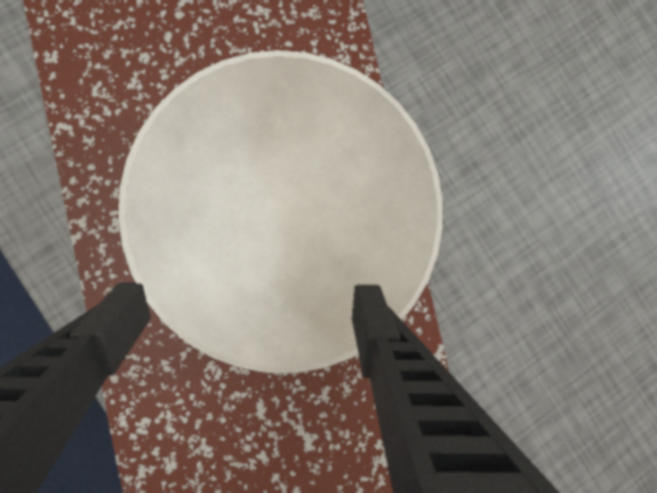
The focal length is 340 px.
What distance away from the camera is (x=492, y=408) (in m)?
0.26

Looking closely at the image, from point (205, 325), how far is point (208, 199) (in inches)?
3.33

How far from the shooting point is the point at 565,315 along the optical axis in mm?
275

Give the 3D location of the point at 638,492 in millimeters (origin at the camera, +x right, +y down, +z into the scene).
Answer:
(231, 185, 279)

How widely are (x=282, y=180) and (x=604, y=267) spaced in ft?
0.84

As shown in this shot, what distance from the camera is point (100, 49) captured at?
0.22 metres

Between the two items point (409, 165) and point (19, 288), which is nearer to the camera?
point (409, 165)

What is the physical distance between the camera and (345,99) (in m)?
0.21

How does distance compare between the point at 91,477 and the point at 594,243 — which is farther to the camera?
the point at 91,477

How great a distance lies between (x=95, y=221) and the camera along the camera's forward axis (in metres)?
0.22

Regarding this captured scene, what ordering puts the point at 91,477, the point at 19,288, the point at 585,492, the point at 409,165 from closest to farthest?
the point at 409,165, the point at 585,492, the point at 91,477, the point at 19,288

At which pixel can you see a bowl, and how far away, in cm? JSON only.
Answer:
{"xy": [278, 208], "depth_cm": 23.5}

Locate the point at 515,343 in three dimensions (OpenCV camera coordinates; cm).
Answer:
(13.7, 7.2, 26.7)

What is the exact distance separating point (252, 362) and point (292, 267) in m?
0.07

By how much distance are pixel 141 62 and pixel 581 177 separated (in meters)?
0.34

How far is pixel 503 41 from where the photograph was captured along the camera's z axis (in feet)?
0.91

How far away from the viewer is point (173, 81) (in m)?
0.23

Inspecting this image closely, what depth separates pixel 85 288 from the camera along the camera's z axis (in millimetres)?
214
